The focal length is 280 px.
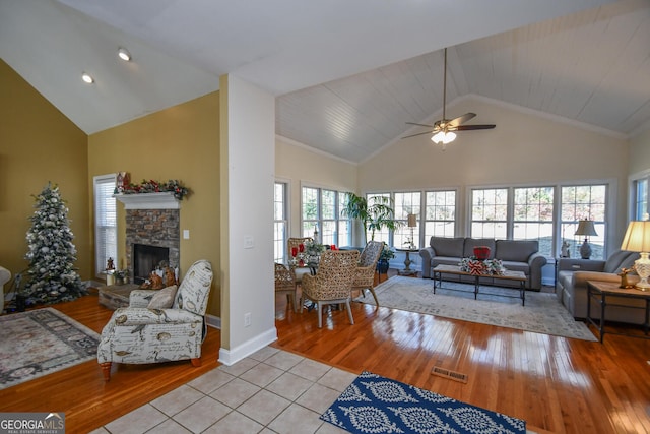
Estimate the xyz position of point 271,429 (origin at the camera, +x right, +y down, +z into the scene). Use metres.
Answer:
(-0.36, 1.44, 1.88)

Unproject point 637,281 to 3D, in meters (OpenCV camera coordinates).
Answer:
(3.68, 0.75, 3.27)

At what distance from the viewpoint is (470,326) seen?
3611 mm

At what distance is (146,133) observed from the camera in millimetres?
4344

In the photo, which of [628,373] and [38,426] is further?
[628,373]

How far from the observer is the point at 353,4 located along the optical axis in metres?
1.82

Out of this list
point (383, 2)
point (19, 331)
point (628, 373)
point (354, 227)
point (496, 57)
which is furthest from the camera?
point (354, 227)

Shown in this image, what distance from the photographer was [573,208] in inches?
225

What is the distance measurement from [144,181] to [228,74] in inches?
91.1

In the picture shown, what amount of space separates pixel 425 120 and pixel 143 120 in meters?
6.07

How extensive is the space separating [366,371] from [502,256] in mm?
4798

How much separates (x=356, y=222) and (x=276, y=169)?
11.4 feet

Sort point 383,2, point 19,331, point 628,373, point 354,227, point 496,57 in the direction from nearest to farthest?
point 383,2 → point 628,373 → point 19,331 → point 496,57 → point 354,227

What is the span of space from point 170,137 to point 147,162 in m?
0.69

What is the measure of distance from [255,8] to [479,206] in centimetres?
638

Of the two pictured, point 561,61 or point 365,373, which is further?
point 561,61

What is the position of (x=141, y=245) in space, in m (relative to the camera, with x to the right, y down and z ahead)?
(-2.99, 0.46, 4.52)

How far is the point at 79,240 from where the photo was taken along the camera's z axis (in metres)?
5.38

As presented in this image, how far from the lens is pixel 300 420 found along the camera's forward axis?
1.96 meters

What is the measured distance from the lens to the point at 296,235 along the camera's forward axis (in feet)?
19.1

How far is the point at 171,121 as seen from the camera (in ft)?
13.0

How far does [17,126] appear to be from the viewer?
15.2ft

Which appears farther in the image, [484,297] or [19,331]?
[484,297]
